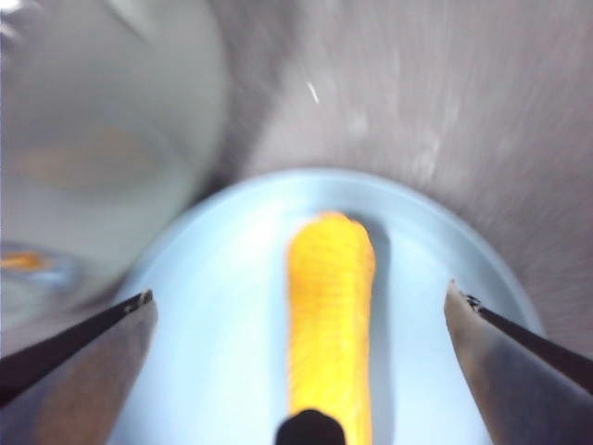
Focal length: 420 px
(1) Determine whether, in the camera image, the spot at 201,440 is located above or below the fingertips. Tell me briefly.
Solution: In the camera image, the spot at 201,440 is below the fingertips.
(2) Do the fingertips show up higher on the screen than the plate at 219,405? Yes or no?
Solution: Yes.
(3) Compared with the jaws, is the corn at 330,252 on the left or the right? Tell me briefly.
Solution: Looks like right.
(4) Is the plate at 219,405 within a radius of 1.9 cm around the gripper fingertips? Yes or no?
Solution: No
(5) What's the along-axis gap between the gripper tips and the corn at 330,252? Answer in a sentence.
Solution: That'd be 4.8 cm.
